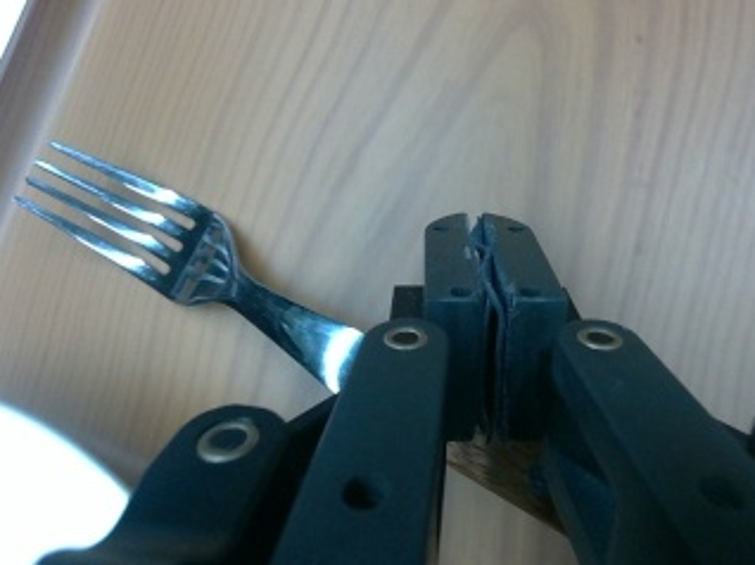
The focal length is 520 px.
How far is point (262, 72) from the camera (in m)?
0.137
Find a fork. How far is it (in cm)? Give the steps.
Position in the image: (202, 276)
Opposite edges: (172, 301), (223, 220)
Span in the image = sqrt((223 - 172)^2 + (301 - 220)^2) = 96 px
True span: about 2.4 cm
Depth = focal length * true span / span in the image = 520 * 2.4 / 96 = 13.0 cm
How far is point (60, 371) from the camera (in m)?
0.133
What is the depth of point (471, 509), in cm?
9.6
